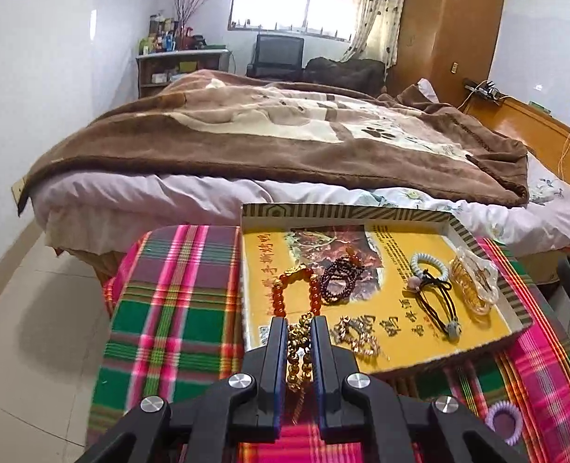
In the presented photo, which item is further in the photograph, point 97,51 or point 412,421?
point 97,51

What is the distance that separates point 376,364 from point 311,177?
1.466 ft

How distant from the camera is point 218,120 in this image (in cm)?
78.2

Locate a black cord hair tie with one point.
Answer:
[437, 302]

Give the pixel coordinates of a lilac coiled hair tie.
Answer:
(505,423)

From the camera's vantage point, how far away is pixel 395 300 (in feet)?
0.949

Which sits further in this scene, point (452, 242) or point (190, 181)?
point (190, 181)

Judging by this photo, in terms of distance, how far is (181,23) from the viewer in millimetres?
1954

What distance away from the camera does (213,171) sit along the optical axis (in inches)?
22.32

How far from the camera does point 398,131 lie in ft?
3.598

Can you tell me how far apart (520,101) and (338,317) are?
1996mm

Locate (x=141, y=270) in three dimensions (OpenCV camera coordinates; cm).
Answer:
(-16.1, 4.2, 29.1)

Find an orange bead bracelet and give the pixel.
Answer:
(278, 297)

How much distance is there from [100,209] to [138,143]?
0.189 m

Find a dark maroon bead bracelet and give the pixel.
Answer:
[337, 281]

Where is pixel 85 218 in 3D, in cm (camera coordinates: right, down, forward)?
(-41.6, -3.5, 49.4)

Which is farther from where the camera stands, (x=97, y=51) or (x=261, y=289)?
(x=97, y=51)

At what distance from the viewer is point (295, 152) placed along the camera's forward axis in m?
0.722

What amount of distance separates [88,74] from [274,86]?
46.37 inches

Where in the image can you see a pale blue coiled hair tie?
(430, 267)

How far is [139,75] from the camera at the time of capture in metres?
1.903

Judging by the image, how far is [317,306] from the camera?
0.875 ft

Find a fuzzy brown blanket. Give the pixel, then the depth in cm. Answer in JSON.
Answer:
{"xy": [257, 134], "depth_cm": 79.1}
